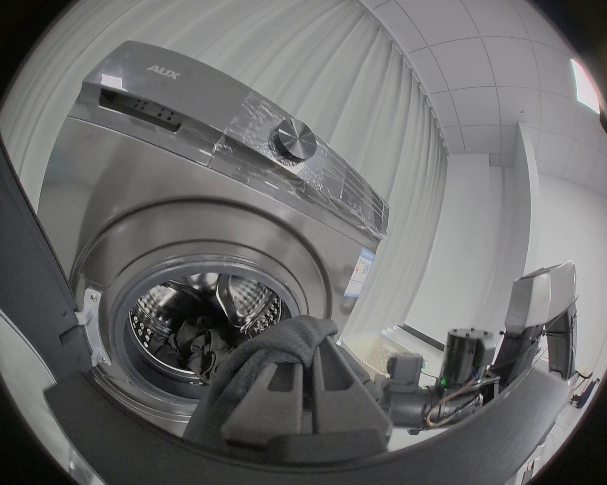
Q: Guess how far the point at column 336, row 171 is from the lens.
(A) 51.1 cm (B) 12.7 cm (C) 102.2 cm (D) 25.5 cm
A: D
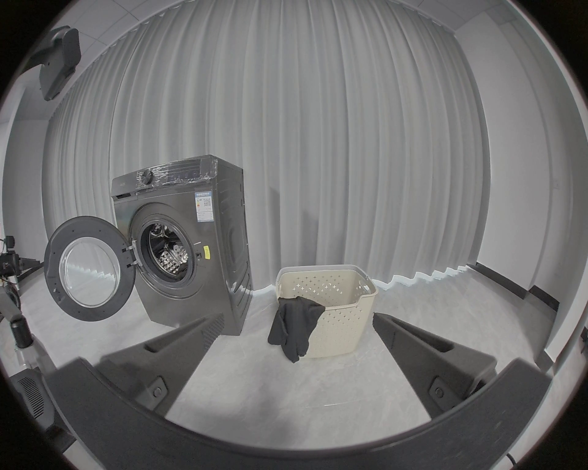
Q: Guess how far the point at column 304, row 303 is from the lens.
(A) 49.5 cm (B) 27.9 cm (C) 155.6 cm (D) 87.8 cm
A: A
